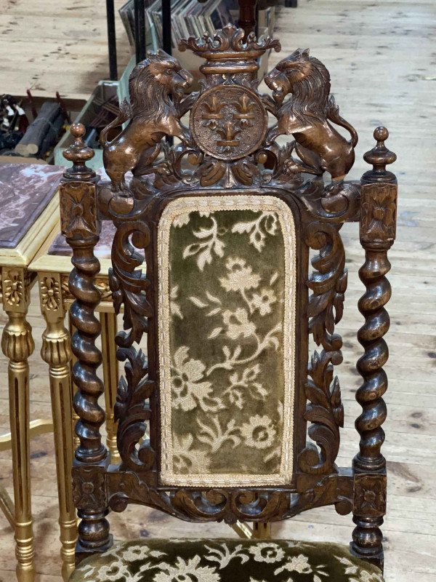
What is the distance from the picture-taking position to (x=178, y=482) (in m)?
1.29

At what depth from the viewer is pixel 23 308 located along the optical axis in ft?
5.16

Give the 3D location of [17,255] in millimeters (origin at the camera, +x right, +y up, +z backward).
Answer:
(-354, 62, -1561)

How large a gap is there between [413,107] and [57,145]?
205 cm

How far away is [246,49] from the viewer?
42.9 inches

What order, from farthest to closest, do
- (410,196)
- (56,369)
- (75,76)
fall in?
1. (75,76)
2. (410,196)
3. (56,369)

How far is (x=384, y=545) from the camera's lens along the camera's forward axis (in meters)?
1.96

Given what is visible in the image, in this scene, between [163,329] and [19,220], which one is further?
[19,220]

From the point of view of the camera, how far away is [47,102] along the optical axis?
13.2 feet

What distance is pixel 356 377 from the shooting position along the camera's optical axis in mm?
2555

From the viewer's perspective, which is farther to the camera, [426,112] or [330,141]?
[426,112]

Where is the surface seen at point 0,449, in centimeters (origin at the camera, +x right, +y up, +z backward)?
(-50, -37, -205)

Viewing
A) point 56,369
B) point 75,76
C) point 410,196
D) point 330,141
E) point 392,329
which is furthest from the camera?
point 75,76

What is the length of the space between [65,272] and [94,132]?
208 centimetres

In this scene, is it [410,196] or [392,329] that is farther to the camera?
[410,196]

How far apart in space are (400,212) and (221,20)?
1.61m

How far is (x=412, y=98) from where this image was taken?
479cm

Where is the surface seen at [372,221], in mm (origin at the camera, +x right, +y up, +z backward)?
(205, 92, -1173)

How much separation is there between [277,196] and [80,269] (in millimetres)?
288

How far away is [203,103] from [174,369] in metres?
0.37

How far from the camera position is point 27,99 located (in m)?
4.10

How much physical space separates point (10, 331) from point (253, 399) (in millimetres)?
568

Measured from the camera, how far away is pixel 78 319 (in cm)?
123
